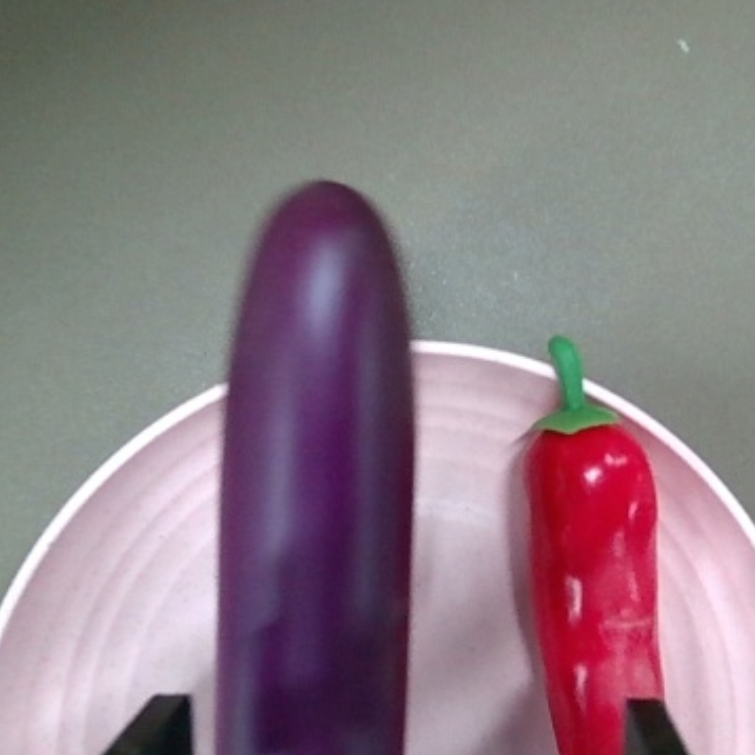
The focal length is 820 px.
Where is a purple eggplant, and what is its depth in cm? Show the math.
Location: (317, 460)
Edges: (220, 544), (409, 550)
Span in pixels = √((409 − 220)² + (550 − 544)²) = 189 px
True span ≈ 3.9 cm
Depth = focal length × true span ÷ span in pixels = 820 × 3.9 ÷ 189 = 16.9 cm
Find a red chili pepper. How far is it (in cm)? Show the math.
Location: (589, 475)
Edges: (536, 624), (654, 618)
Span in pixels = √((654 − 536)² + (624 − 618)²) = 118 px
True span ≈ 2.8 cm
Depth = focal length × true span ÷ span in pixels = 820 × 2.8 ÷ 118 = 19.5 cm
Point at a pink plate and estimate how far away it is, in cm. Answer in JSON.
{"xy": [106, 618], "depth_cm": 19.3}
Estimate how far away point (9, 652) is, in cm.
18.2
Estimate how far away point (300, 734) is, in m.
0.159
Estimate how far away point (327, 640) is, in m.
0.161
